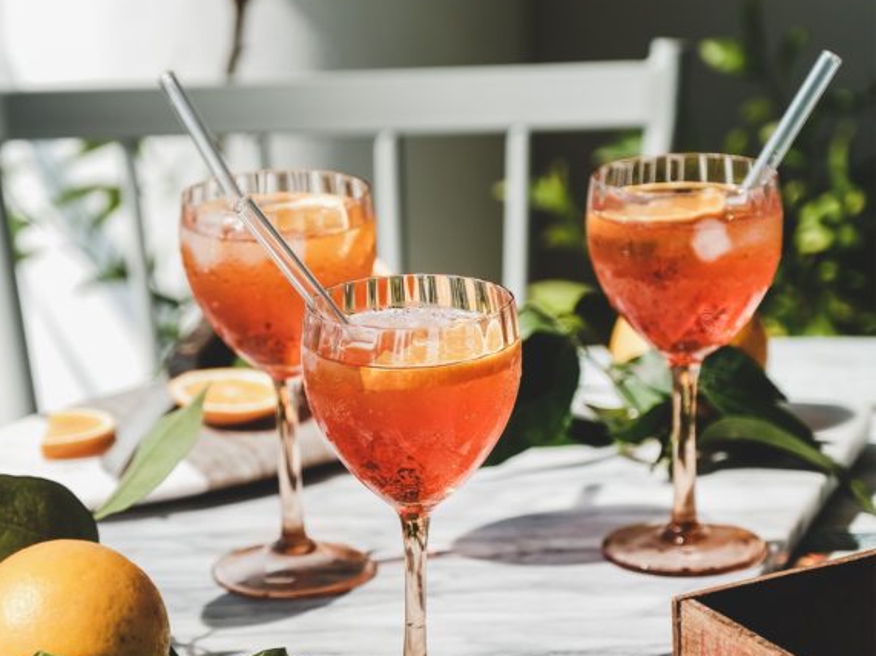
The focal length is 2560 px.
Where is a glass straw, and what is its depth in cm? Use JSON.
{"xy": [247, 204], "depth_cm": 97.4}
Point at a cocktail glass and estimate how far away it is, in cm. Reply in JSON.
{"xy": [278, 339], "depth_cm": 111.3}
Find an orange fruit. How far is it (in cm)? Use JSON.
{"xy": [65, 618], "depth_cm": 93.9}
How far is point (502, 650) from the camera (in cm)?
102.9
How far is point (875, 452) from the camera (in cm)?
126.8
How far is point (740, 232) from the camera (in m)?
1.076
